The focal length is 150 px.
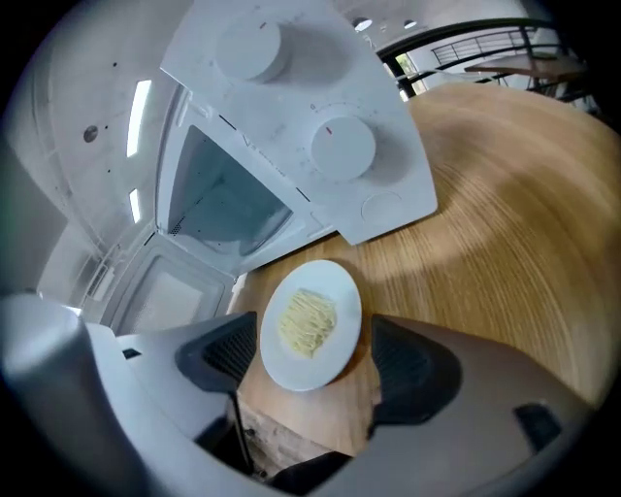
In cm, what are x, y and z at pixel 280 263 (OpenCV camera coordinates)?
(-5.9, 3.5, 28.1)

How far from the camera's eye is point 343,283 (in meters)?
0.15

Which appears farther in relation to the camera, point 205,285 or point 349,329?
point 205,285

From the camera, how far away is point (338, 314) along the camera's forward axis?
0.14 metres

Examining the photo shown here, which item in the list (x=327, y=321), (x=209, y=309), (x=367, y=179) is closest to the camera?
(x=367, y=179)

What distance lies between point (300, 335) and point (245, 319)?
0.323ft

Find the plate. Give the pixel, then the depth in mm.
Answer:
(335, 290), 153 mm

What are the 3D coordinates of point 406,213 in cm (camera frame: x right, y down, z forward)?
(8.3, -2.8, 11.4)

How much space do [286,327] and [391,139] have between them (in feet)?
0.69

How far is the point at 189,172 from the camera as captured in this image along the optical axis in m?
0.23

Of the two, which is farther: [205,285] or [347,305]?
[205,285]

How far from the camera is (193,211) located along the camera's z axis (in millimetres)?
300

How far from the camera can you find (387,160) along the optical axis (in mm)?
84

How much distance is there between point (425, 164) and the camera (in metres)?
0.08

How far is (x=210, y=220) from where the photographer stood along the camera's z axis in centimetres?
33.7

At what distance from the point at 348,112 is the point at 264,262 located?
272 mm

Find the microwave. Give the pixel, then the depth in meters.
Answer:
(321, 115), 0.069 meters

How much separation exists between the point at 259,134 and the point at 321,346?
187 millimetres

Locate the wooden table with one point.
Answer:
[504, 222]

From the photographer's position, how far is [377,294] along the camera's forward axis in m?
0.12
